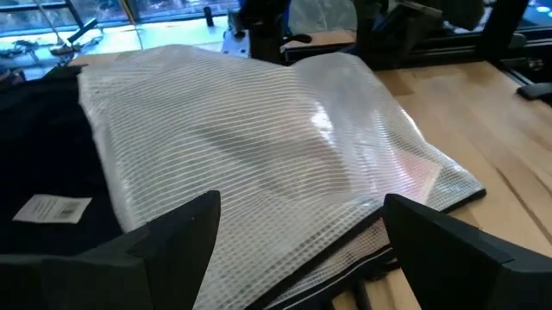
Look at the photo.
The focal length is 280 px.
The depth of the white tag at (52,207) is 29 centimetres.
